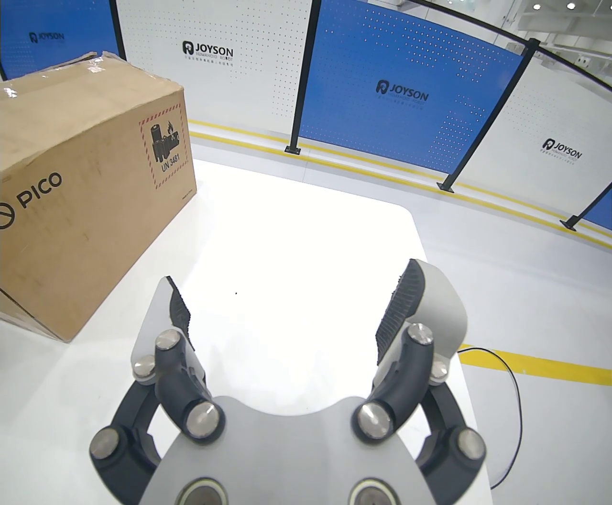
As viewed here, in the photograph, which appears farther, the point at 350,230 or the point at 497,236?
the point at 497,236

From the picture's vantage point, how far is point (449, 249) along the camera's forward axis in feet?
5.065

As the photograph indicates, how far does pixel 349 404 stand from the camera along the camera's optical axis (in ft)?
0.196

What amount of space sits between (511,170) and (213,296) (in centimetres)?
273.1

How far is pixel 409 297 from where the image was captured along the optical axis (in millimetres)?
89

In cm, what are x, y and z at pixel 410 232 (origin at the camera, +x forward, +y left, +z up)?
(44.5, -21.2, 3.6)

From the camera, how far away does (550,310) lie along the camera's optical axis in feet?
4.230

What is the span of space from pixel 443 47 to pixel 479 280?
1.613 meters

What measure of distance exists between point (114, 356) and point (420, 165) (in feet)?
7.995

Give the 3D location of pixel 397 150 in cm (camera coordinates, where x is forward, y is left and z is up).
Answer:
(203.9, -86.6, 91.0)

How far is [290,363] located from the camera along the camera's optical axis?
0.242 meters

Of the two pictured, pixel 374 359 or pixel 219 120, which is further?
pixel 219 120

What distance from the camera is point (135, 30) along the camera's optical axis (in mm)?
1589

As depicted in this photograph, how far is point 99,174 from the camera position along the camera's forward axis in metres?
0.207

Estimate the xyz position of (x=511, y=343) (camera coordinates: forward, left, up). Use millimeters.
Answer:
(1074, -1025, -441)

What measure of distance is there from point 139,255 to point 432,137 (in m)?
2.303

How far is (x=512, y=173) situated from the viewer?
198.0cm

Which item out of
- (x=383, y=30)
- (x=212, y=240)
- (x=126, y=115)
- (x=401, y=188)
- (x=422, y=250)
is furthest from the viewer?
(x=401, y=188)

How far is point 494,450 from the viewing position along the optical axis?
0.721m

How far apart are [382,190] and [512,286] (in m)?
1.093

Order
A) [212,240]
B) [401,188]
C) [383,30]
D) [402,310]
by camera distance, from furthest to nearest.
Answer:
[401,188]
[383,30]
[212,240]
[402,310]

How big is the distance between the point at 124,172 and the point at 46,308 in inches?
5.69

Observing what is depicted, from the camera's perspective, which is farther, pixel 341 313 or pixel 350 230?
pixel 350 230
